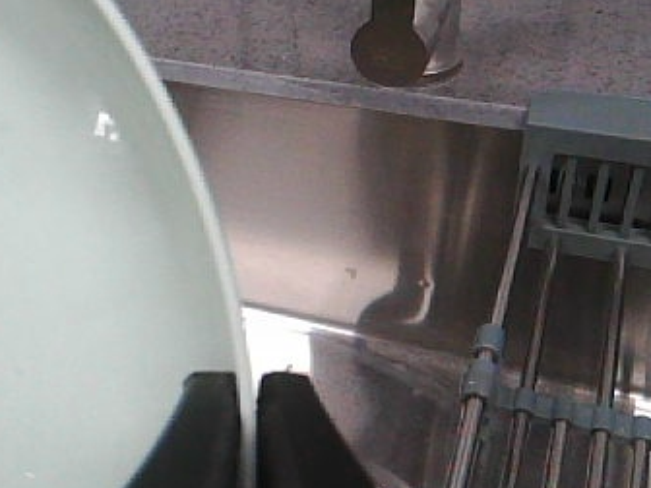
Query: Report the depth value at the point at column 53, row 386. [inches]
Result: approx. 5.9 in
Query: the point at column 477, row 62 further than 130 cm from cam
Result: nope
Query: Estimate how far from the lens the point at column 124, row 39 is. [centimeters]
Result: approx. 12.8 cm
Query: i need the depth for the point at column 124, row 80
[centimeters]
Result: approx. 14.2 cm
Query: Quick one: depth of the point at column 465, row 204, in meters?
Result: approx. 0.589 m
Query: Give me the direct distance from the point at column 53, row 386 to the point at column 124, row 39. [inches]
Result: approx. 2.2 in
